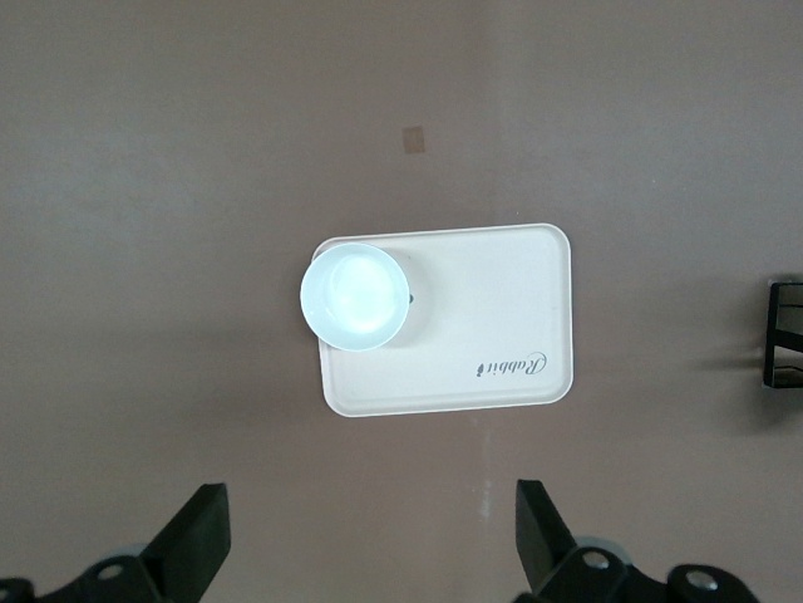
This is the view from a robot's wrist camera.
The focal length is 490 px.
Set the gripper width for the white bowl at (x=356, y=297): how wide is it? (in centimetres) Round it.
Best guess: 12 centimetres.
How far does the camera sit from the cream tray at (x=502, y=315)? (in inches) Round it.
23 inches from the camera.
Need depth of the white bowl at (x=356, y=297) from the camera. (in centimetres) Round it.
It's roughly 57 centimetres from the lens.
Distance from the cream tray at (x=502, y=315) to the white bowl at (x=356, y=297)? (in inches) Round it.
My estimate is 7 inches.
